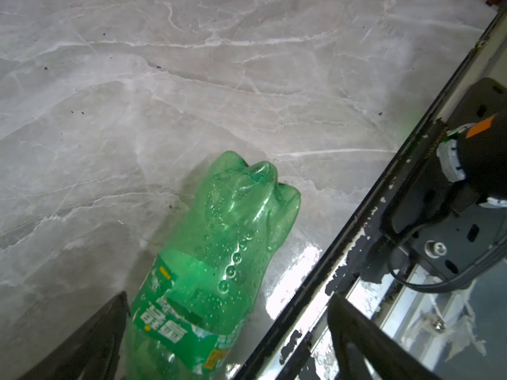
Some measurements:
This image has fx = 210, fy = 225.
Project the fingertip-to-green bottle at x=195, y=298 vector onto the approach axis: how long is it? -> 5mm
